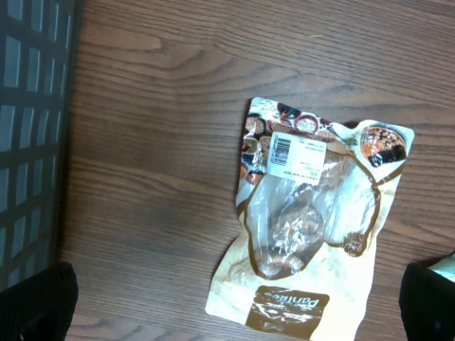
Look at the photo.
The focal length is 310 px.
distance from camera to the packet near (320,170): 0.277 meters.
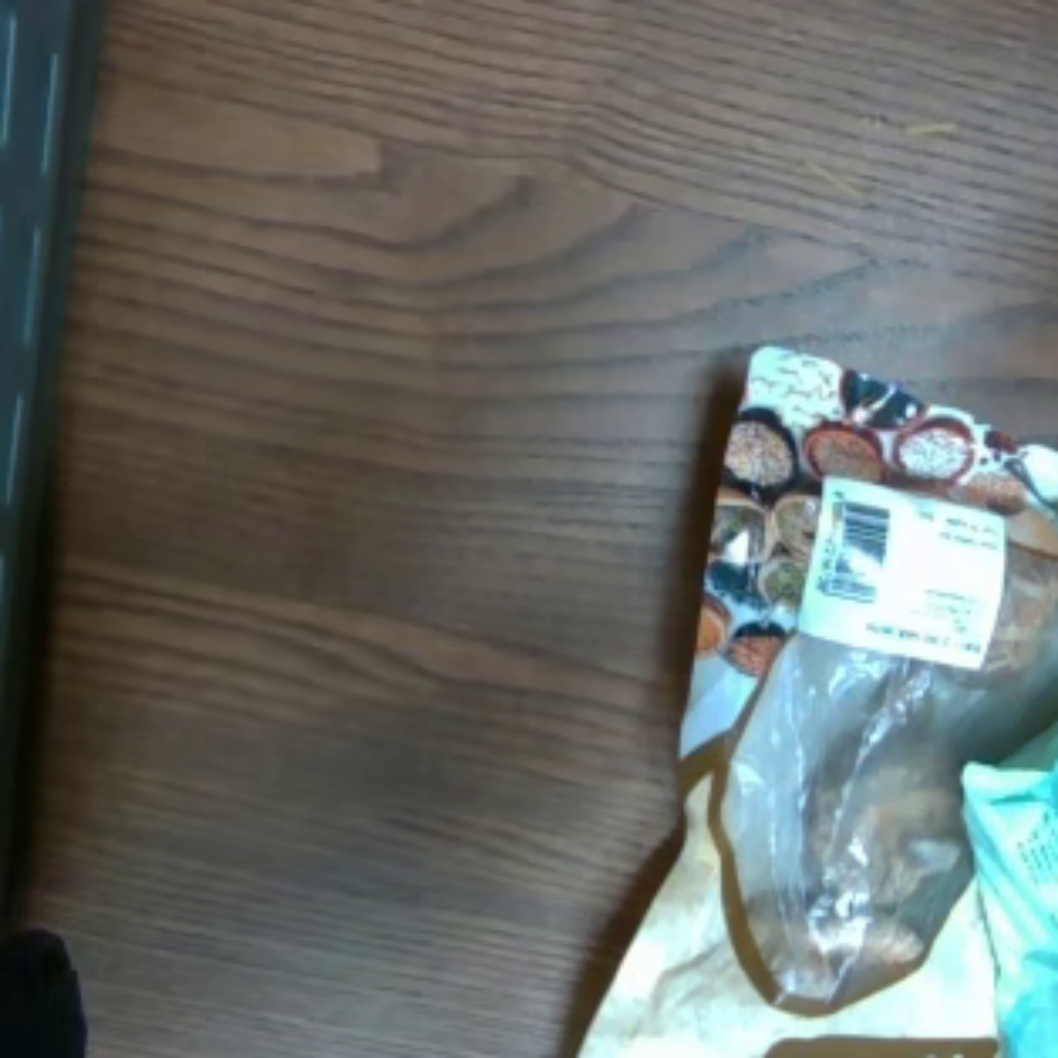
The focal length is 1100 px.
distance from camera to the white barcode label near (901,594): 0.275 meters.
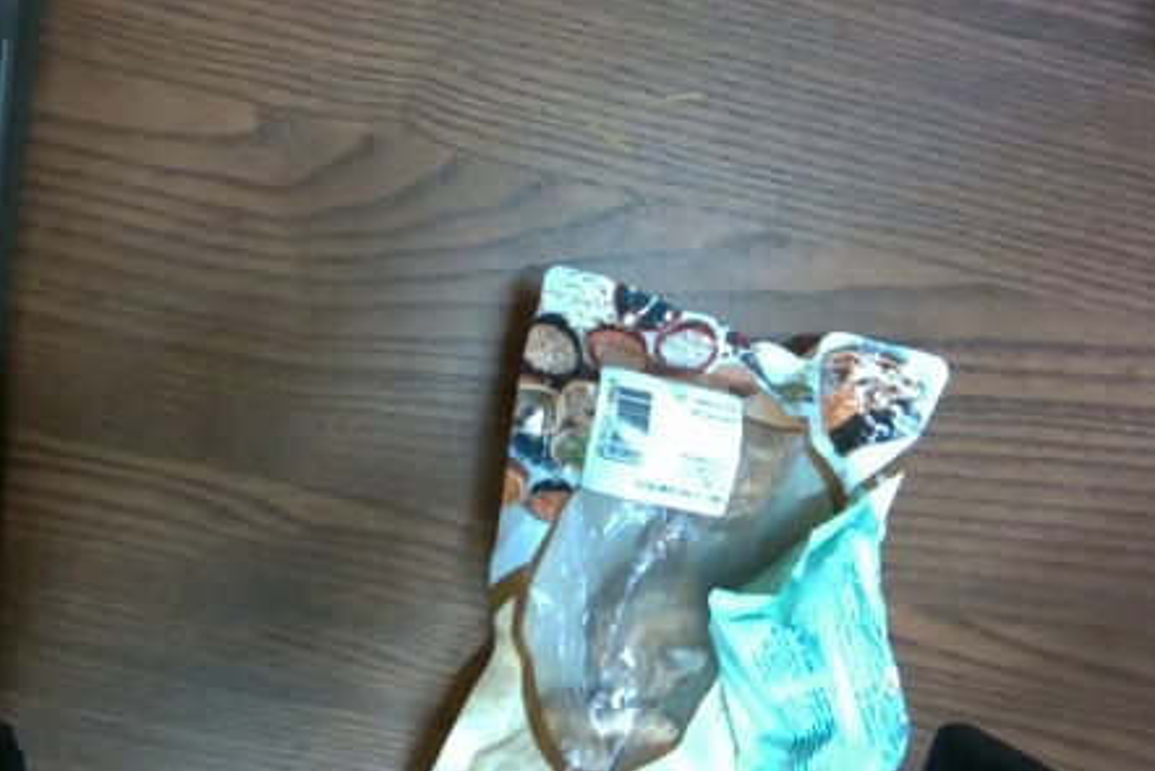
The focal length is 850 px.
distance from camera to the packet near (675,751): 0.293 meters.
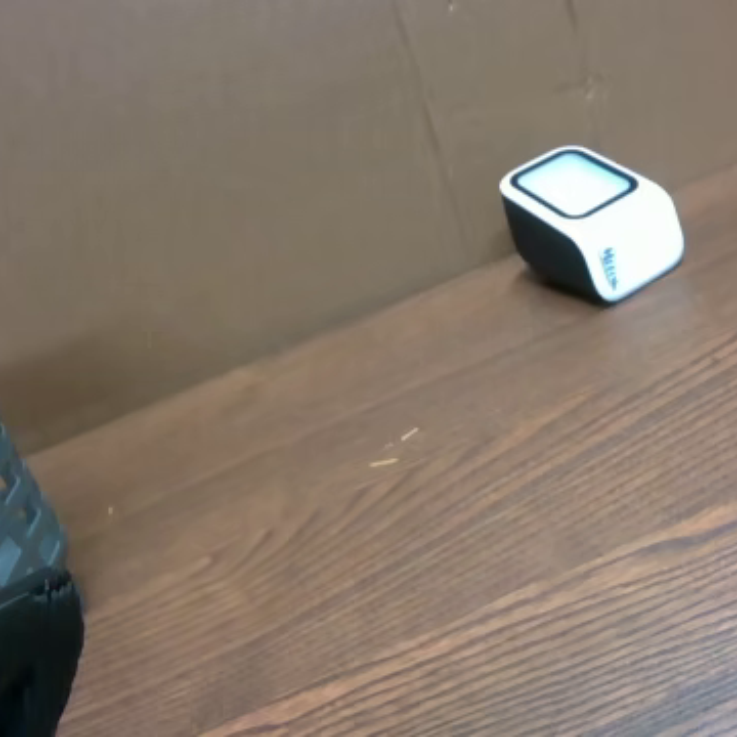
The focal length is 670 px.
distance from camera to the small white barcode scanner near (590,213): 0.485 meters.
